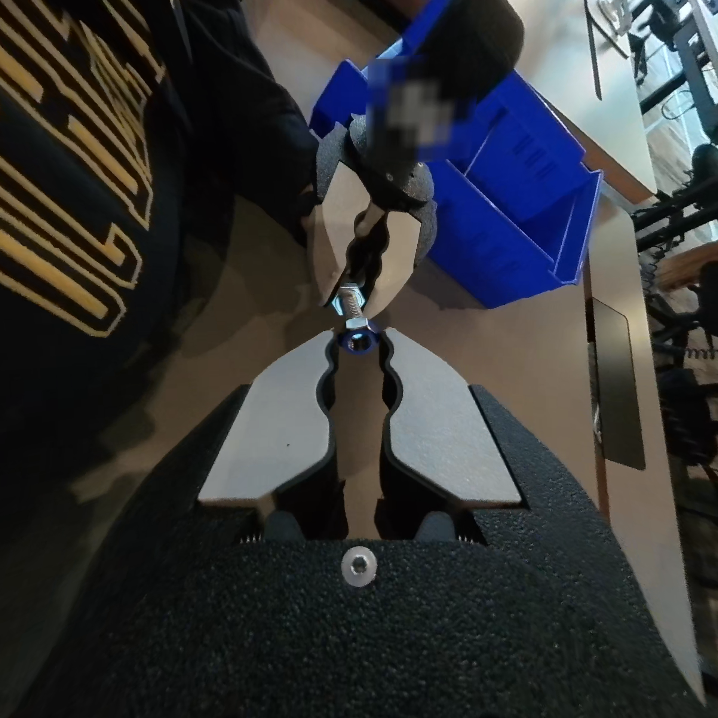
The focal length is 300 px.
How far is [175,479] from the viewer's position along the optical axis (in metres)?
0.066

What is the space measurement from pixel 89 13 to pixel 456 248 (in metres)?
0.295

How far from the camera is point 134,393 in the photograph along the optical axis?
0.697 ft

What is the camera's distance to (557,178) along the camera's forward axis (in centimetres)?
39.8

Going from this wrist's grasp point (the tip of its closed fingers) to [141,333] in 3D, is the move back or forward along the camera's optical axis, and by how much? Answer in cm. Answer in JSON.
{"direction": "forward", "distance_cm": 2.7}

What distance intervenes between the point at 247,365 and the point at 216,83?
20.7 centimetres

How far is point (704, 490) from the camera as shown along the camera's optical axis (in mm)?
1844

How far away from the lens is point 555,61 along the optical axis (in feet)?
1.810

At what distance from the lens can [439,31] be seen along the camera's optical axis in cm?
15.2

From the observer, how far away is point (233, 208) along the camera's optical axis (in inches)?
10.87

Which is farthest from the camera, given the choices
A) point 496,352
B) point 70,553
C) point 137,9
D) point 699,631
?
point 699,631

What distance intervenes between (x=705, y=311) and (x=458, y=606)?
2447 millimetres

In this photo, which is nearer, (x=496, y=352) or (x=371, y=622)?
(x=371, y=622)

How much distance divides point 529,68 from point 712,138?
6.747ft

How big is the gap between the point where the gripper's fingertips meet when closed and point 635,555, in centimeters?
50.1

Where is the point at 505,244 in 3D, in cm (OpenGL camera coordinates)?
(14.0, 10.9, -28.8)

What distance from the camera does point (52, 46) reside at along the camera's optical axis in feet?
0.335

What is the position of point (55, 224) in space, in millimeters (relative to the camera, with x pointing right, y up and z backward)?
(-106, 47, -105)

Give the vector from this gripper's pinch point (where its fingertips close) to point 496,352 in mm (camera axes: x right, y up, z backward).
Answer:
(171, -3, -230)

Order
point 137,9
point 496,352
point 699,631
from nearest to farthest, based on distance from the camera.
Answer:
point 137,9 → point 496,352 → point 699,631

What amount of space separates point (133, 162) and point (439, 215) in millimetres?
248

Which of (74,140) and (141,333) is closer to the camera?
(74,140)

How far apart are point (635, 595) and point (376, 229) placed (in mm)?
197

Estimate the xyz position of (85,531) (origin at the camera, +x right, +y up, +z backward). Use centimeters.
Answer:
(-16.8, -10.6, -18.5)

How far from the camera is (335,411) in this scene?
27.0 cm

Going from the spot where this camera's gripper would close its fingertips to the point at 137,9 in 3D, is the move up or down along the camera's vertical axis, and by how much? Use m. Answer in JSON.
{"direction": "up", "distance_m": 0.155}
